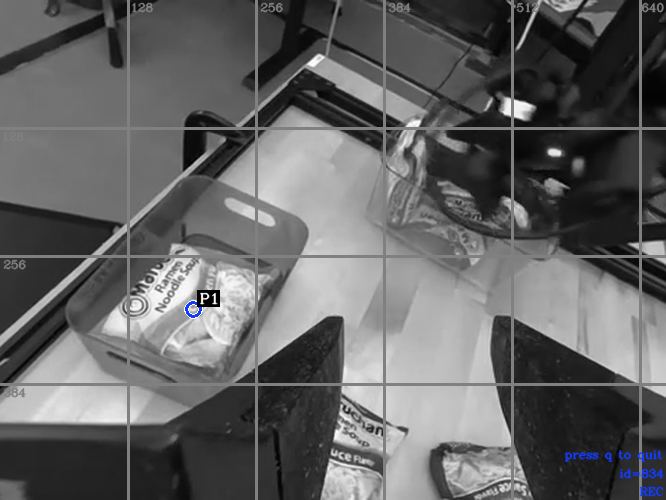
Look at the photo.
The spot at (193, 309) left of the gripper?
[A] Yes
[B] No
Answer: [A] Yes
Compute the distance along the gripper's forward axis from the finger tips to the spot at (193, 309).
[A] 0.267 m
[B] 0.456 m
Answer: [A] 0.267 m
